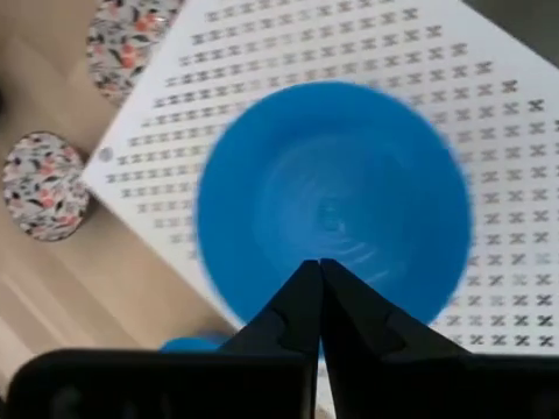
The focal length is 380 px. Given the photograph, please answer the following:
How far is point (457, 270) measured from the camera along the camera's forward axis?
0.525 feet

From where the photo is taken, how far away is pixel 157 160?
0.255 metres

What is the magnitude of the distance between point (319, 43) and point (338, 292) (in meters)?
0.179

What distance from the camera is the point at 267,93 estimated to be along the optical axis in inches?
9.07

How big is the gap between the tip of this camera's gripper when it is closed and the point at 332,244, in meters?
0.089

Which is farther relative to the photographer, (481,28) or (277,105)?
(481,28)

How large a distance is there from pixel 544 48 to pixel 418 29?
200 mm

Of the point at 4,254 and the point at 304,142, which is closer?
the point at 304,142

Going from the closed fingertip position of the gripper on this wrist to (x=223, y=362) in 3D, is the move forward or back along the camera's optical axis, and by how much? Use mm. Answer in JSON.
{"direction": "back", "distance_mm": 75}

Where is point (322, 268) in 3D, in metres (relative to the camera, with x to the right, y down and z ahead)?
(0.011, 0.016, 0.099)

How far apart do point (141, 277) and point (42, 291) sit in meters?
0.160

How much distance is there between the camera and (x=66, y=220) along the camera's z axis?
17.85 inches

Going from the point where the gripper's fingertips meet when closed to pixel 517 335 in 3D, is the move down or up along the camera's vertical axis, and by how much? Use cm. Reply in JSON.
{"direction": "down", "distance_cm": 4.7}

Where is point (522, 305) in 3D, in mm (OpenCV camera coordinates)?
(129, 51, 197)

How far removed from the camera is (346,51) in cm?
21.6

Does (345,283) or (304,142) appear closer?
(345,283)

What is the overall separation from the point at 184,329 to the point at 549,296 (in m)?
0.381

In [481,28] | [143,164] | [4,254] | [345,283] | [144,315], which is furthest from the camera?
[4,254]

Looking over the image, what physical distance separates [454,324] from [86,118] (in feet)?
1.493

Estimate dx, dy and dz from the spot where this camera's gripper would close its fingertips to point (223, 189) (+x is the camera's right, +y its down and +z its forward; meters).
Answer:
(-0.039, -0.030, 0.077)

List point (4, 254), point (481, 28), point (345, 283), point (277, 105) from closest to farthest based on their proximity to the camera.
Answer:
1. point (345, 283)
2. point (277, 105)
3. point (481, 28)
4. point (4, 254)

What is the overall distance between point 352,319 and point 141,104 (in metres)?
0.233

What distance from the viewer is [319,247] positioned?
19.8cm

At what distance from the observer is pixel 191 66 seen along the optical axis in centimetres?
24.3

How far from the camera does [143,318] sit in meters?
0.471

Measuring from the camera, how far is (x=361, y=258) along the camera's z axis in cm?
19.3

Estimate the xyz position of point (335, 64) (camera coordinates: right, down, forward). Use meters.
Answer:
(0.033, -0.084, 0.218)
